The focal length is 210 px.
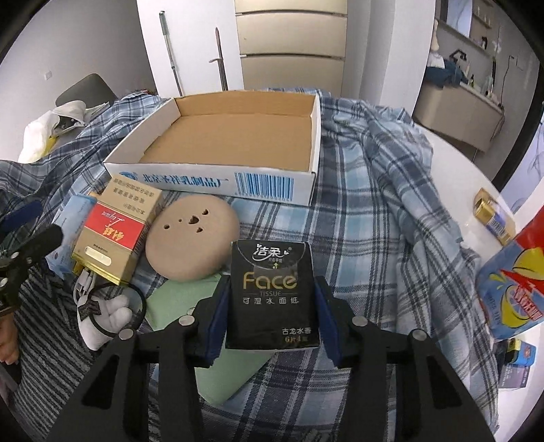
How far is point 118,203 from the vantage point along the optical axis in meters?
0.14

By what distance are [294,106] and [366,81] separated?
4.334 feet

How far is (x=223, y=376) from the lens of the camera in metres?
0.11

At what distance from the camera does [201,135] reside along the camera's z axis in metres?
0.27

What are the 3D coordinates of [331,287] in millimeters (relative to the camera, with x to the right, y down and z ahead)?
(43, 48, 144)

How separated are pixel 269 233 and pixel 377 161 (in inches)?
5.56

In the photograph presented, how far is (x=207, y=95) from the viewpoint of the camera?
0.28m

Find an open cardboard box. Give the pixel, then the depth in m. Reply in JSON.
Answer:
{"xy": [233, 145], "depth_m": 0.249}

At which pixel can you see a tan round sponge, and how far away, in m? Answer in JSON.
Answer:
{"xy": [191, 244], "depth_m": 0.150}

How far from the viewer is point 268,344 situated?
9.1 cm

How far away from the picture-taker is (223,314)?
0.296 feet

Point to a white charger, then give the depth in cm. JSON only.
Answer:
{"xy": [106, 320], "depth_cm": 10.4}

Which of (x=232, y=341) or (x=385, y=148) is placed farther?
(x=385, y=148)

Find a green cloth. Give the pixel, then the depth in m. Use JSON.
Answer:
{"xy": [231, 370], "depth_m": 0.110}

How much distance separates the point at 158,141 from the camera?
271mm

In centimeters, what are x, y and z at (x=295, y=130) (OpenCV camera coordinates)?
(3.2, -12.2, 26.5)

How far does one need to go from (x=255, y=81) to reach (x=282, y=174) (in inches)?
41.03

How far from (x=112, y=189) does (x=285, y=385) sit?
0.20 meters

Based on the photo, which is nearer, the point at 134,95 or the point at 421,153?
the point at 421,153

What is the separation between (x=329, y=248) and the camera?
16.3 centimetres

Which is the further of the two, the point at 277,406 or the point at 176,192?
the point at 176,192
